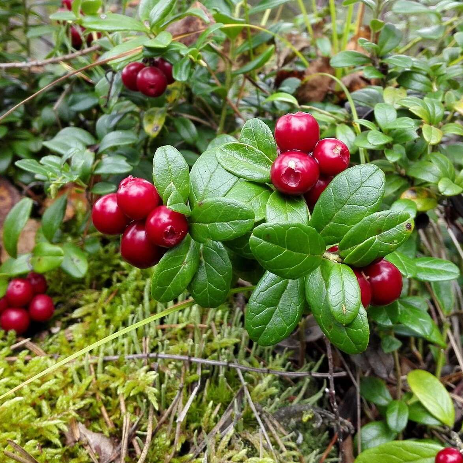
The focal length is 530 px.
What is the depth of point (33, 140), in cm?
17.9
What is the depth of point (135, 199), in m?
0.093
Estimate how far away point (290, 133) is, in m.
0.095
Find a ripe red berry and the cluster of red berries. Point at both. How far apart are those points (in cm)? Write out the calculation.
Ripe red berry: pixel (294, 172), depth ≈ 8.9 cm
Cluster of red berries: pixel (139, 221), depth ≈ 9.7 cm
Difference across the image ≈ 2.9 cm
Depth difference = 9.7 - 8.9 = 0.8 cm
Total distance = √(difference across the image² + depth difference²) = √(2.9² + 0.8²) = 3.0 cm
